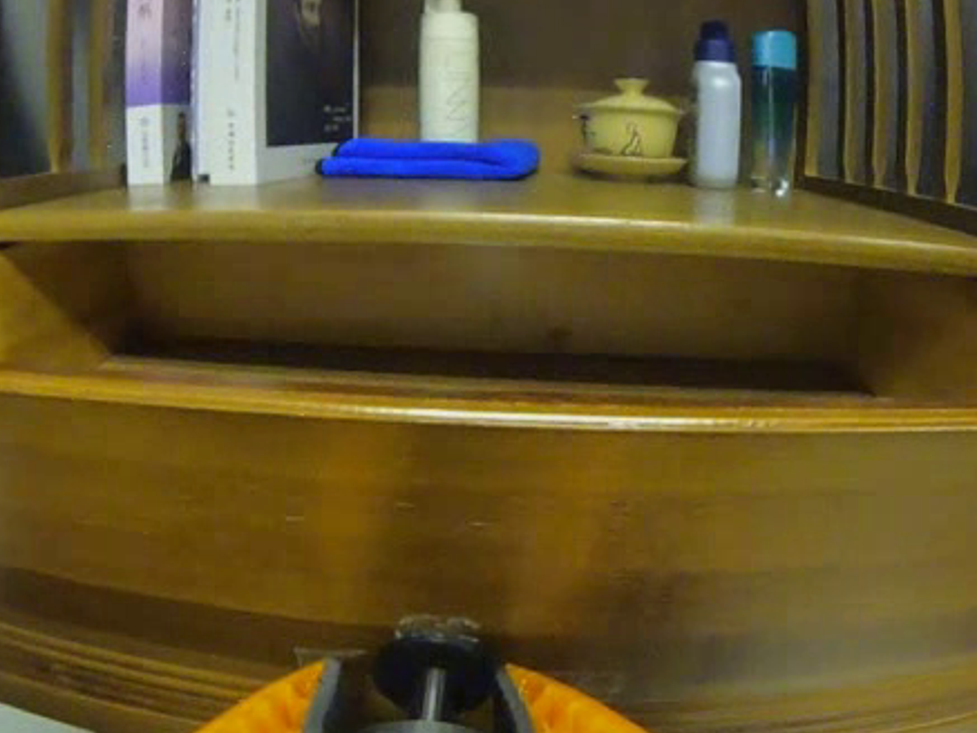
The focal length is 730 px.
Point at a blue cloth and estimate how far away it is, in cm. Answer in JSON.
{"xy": [428, 159], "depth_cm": 46.9}
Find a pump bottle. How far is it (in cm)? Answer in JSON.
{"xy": [450, 48], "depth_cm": 47.9}
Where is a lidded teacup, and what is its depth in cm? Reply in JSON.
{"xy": [631, 124], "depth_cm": 46.3}
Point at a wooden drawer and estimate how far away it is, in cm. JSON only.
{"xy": [486, 517], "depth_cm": 14.0}
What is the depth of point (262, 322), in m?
0.47
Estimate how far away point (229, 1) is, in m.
0.39
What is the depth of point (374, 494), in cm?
14.1
